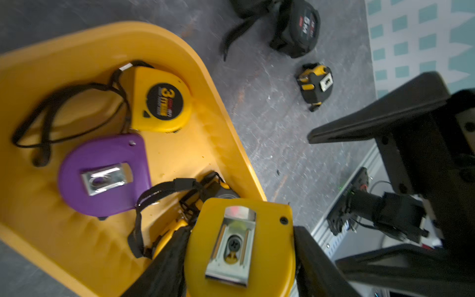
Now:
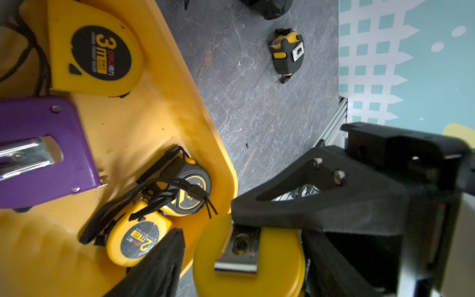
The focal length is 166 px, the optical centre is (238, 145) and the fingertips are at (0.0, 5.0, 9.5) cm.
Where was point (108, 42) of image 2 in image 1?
[169, 93]
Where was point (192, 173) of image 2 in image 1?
[226, 197]
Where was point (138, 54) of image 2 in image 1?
[188, 99]
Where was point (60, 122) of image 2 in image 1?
[133, 152]
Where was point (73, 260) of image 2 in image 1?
[128, 267]
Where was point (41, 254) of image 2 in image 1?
[108, 256]
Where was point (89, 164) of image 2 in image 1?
[148, 184]
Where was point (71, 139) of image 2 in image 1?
[139, 165]
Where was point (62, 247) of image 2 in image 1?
[122, 254]
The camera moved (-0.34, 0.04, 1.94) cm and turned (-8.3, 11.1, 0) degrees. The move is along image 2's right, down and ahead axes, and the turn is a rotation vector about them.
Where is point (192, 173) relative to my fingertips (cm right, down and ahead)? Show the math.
Match in image 1: (226, 197)
Lens distortion: small
With the camera's turn undone = (226, 197) rotated by (8.3, -11.1, 0) degrees = (194, 173)
Disparity in x = 194 - 192 = 2 px, too small to triangulate
Depth by eye ~ 19.6 cm
Right of the camera ~ -5.5 cm
Down from the camera ~ 3.1 cm
From the fingertips = (right, down, depth) - fingertips = (-5.5, 3.1, 19.6) - (0.0, 5.0, 9.5) = (-5.5, -1.9, 10.1) cm
Would the fingertips close on that exact spot? no
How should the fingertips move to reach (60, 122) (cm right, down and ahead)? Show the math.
Match in image 1: (133, 152)
Lens distortion: small
With the camera's turn undone = (133, 152) rotated by (8.3, -11.1, 0) degrees = (80, 127)
Disparity in x = 80 - 60 = 20 px
Pixels from centre = 80 - 238 = -158 px
Depth = (focal length * move right - pixels from centre * move ahead) / disparity = (166 * (-0.34) - (-158) * 1.94) / 20 = (-56.44 - (-306.52)) / 20 = 250.08 / 20 = 12.5 cm
Right of the camera = (x - centre x) * depth / focal length = (60 - 238) * 12.5 / 166 = -13.4 cm
Down from the camera = (y - centre y) * depth / focal length = (122 - 145) * 12.5 / 166 = -1.7 cm
From the fingertips = (right, down, depth) - fingertips = (-13.4, -1.7, 12.5) - (0.0, 5.0, 9.5) = (-13.4, -6.7, 3.0) cm
Would the fingertips close on that exact spot? no
